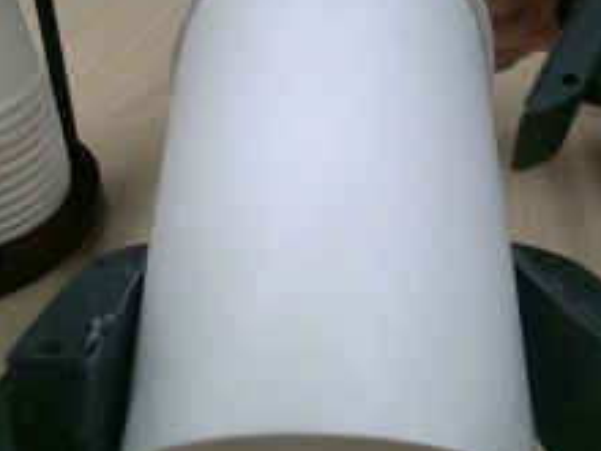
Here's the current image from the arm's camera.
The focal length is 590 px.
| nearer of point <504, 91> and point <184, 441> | point <184, 441> |
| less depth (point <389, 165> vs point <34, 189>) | point <389, 165> |
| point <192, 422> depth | 6.1cm |
